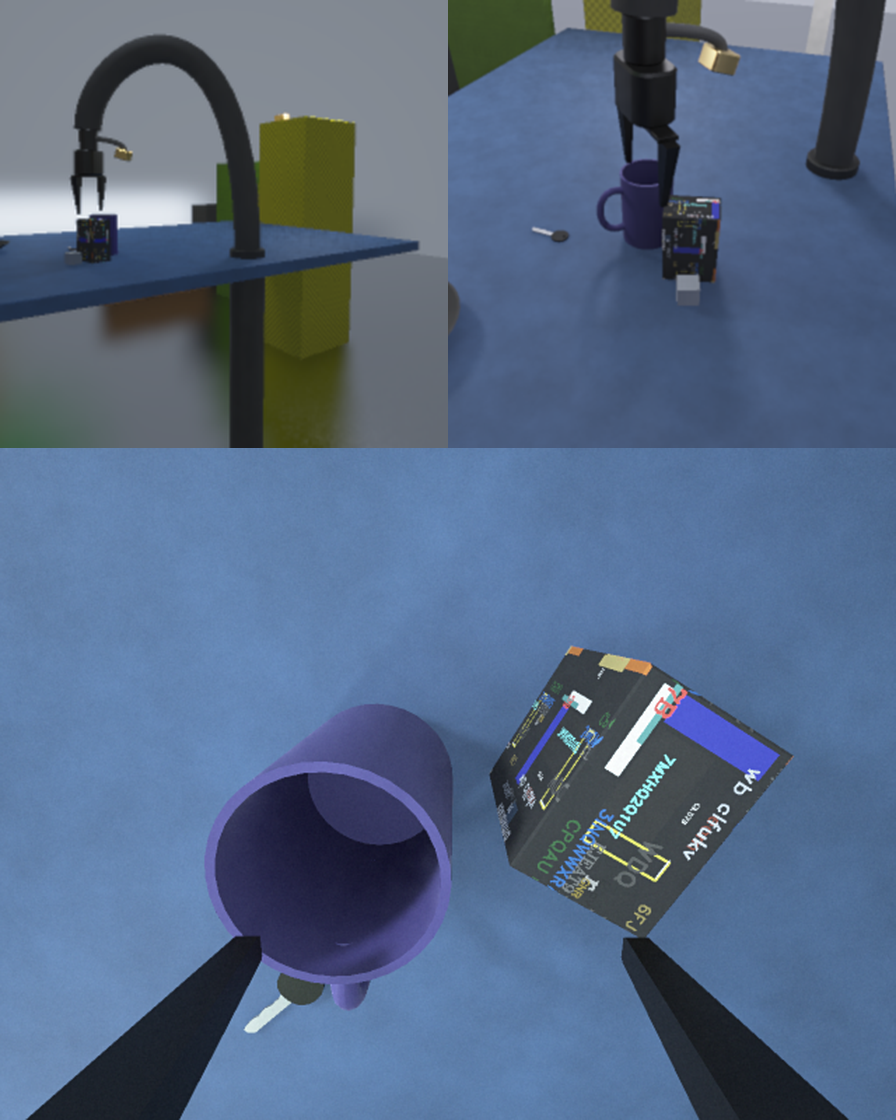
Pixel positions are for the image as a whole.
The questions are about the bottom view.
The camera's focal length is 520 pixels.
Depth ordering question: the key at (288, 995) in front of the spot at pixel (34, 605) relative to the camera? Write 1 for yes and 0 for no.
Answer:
0
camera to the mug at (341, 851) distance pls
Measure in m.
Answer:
Approximately 0.240 m.
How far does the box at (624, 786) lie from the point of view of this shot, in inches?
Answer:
5.8 in from the camera.
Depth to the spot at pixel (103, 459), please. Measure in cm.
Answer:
Approximately 21.2 cm.
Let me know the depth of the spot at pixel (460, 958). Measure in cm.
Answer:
28.0 cm.
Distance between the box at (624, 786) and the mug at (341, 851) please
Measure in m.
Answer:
Best guess: 0.139 m.
